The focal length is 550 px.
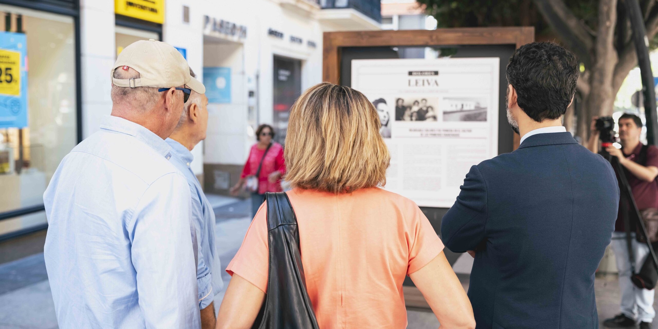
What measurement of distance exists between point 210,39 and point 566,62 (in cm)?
1132

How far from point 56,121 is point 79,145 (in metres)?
6.65

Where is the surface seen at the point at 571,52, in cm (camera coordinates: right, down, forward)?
(90, -41, 202)

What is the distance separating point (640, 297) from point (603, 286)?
1520 millimetres

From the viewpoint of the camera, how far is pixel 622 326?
482 cm

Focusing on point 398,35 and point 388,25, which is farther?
point 388,25

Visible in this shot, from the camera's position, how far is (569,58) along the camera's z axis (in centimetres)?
199

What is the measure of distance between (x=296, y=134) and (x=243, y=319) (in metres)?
0.60

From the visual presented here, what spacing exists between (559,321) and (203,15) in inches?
418

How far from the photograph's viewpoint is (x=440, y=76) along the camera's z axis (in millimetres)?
3455

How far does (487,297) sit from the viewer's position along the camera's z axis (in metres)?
2.04

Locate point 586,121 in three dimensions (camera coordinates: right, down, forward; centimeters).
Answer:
(414, -68, 878)

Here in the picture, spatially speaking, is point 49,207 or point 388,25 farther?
point 388,25

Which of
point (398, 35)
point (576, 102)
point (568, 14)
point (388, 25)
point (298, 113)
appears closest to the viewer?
point (298, 113)

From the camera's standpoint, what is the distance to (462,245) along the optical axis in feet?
6.78

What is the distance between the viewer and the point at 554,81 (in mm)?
1945

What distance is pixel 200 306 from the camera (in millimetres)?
2197

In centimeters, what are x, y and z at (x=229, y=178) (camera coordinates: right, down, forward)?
(-235, 34, 1290)

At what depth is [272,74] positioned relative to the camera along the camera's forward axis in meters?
14.7

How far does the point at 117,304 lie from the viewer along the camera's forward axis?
165cm

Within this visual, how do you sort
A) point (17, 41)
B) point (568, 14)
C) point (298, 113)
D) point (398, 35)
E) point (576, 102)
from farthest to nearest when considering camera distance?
point (576, 102) > point (568, 14) > point (17, 41) > point (398, 35) > point (298, 113)

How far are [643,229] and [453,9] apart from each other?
9.48m
